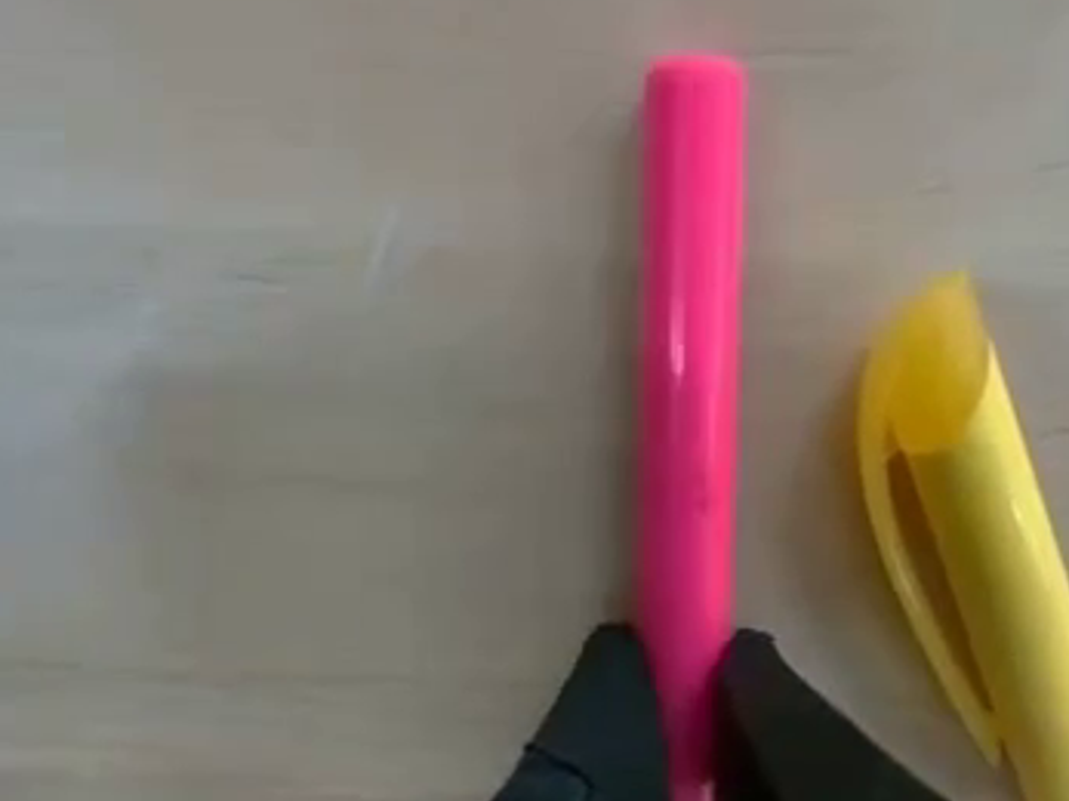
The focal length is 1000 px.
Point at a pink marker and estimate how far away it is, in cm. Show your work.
Location: (691, 386)
Edges: (632, 554), (731, 556)
Apparent size = √((731 − 632)² + (556 − 554)²) = 99 px
Real size ≈ 1.0 cm
Depth = focal length × real size / apparent size = 1000 × 1.0 / 99 = 10.1 cm
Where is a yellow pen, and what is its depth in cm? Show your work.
Location: (999, 571)
Edges: (910, 627), (1068, 574)
Apparent size = √((1068 − 910)² + (627 − 574)²) = 167 px
Real size ≈ 1.7 cm
Depth = focal length × real size / apparent size = 1000 × 1.7 / 167 = 10.2 cm
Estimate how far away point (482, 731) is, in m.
0.11
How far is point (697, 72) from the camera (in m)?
0.09
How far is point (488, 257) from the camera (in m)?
0.10
